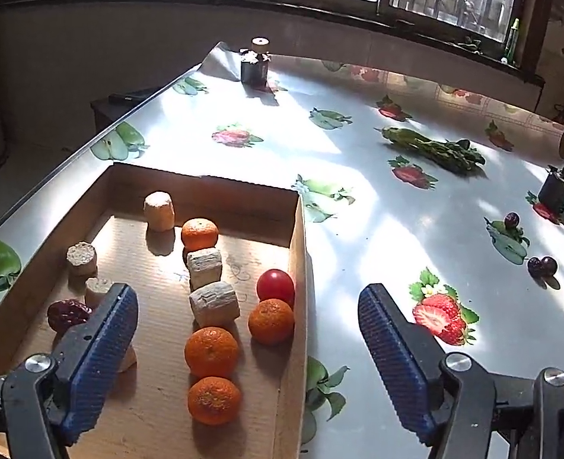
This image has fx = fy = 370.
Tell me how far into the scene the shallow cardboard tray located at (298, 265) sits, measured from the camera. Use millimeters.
Estimated at 296 millimeters.
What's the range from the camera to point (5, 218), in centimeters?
About 26.8 centimeters from the camera.
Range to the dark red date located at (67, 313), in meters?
Close to 0.214 meters.
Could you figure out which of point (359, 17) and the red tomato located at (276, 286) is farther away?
Point (359, 17) is farther.
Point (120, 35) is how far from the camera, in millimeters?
Roughly 1273 millimeters from the viewpoint.
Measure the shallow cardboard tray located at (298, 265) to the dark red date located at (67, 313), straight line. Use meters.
About 0.181 meters apart.
